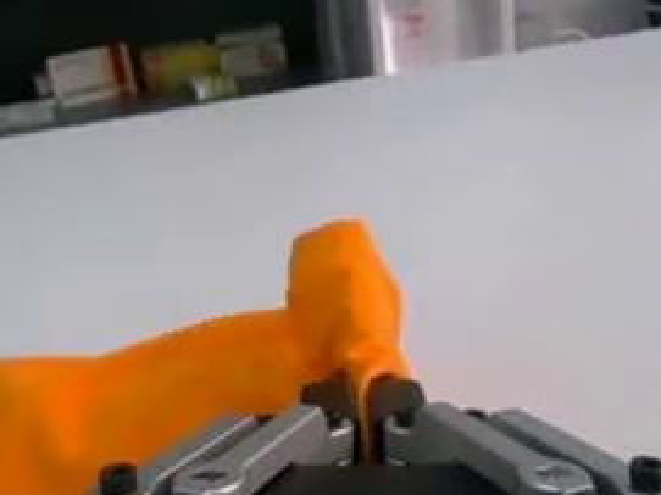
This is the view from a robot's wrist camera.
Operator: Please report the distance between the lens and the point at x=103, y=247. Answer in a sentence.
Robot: The camera sees the point at x=103, y=247 at a depth of 44.8 centimetres.
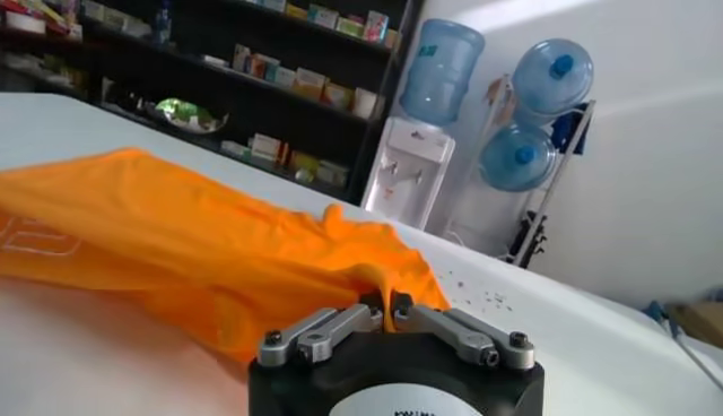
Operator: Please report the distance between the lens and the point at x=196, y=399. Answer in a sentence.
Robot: The camera sees the point at x=196, y=399 at a depth of 24.6 centimetres.
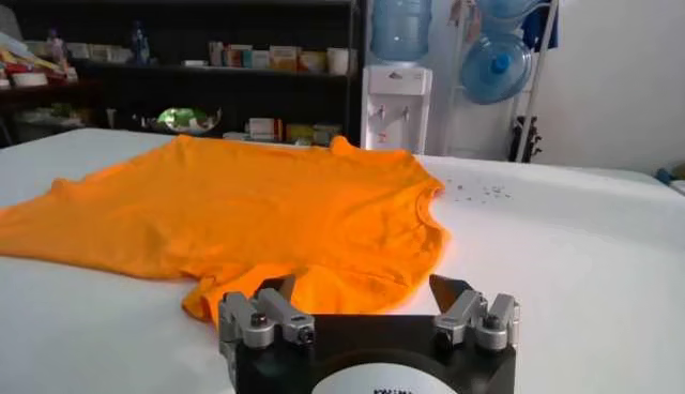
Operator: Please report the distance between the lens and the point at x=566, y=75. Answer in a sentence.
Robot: The camera sees the point at x=566, y=75 at a depth of 170.7 centimetres.
